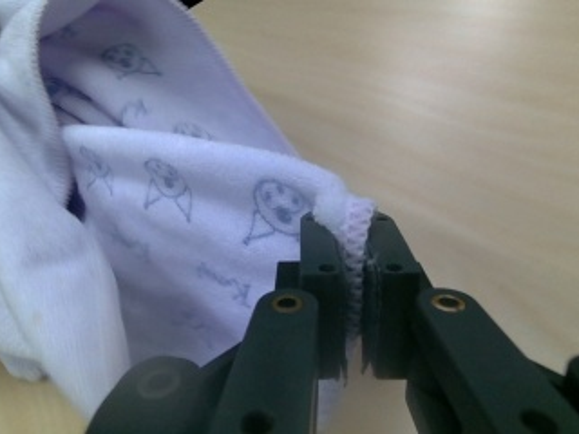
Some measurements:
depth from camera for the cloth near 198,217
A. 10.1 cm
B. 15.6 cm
B
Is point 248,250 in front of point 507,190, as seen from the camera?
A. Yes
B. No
A
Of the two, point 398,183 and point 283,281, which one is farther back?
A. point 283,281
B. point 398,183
B
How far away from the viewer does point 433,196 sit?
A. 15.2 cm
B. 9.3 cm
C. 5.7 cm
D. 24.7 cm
D
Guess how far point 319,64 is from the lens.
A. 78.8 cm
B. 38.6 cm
B
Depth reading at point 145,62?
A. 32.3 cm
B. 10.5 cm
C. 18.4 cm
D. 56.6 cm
C
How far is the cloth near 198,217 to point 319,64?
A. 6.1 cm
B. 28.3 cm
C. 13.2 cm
B
